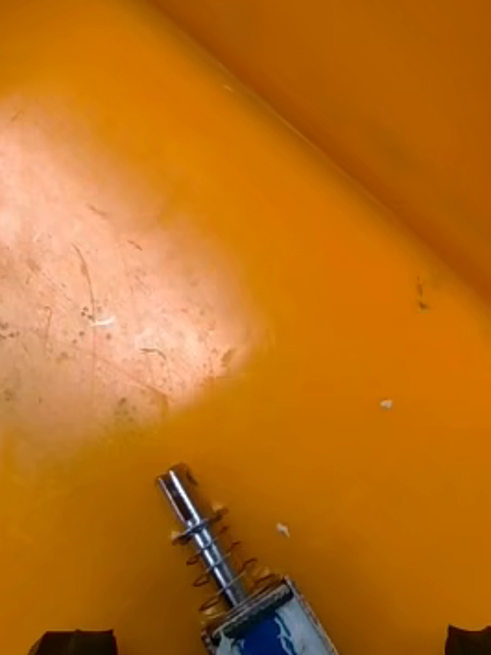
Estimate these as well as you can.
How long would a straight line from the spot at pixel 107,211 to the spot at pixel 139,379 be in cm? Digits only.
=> 3.0
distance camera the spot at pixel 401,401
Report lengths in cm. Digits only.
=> 12.2
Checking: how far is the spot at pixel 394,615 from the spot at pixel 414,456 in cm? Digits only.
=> 2.5
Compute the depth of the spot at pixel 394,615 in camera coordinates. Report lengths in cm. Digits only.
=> 11.3
